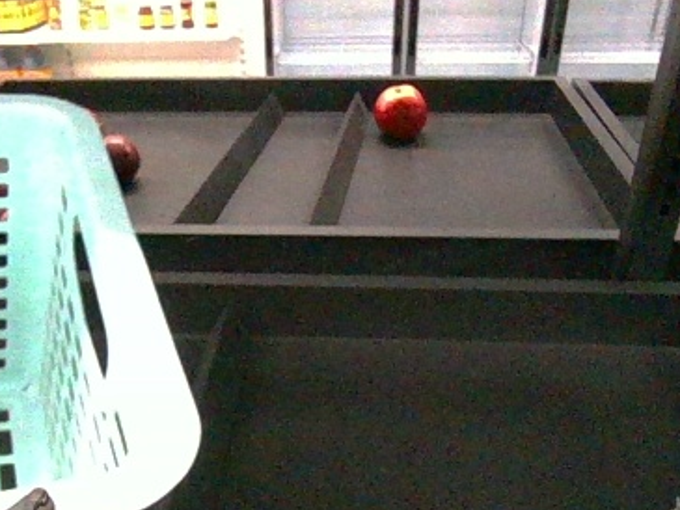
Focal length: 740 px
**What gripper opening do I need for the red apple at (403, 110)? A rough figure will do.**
10 cm or so.

